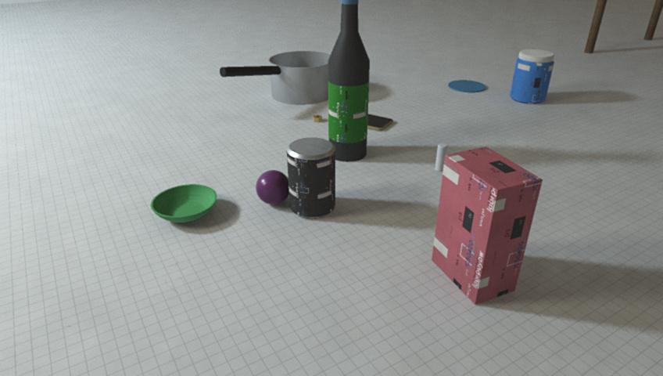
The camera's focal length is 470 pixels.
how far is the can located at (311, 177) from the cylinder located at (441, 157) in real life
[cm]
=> 28.4 centimetres
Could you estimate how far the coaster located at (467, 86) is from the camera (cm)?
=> 130.7 centimetres
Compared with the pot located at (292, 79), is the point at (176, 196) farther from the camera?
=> no
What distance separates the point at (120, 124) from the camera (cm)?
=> 108.2 centimetres
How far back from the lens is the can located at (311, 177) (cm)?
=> 70.0 centimetres
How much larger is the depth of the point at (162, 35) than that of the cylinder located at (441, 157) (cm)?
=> 105.3 centimetres
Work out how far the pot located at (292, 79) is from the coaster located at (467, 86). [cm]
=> 49.6 centimetres
